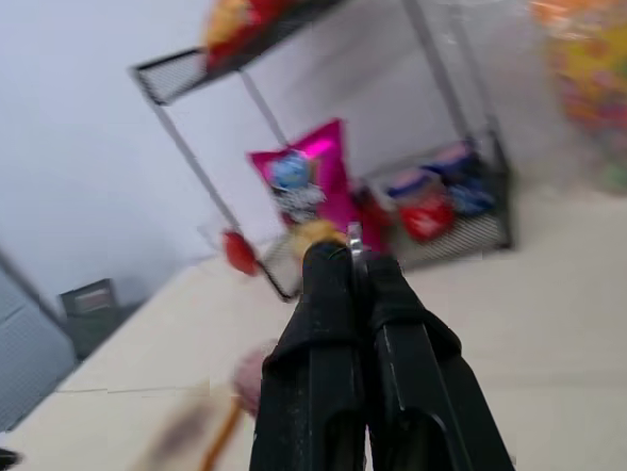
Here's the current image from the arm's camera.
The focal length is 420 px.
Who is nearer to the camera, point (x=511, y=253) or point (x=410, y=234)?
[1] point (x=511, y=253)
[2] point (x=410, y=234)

[1]

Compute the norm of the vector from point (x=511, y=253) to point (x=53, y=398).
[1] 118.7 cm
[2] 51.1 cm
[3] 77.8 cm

[3]

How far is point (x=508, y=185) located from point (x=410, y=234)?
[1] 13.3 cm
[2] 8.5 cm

[1]

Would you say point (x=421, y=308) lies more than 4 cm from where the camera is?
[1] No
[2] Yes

[2]

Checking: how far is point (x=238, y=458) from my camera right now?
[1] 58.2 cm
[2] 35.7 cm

[2]

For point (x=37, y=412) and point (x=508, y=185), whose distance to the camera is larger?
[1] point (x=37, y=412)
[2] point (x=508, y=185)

[1]

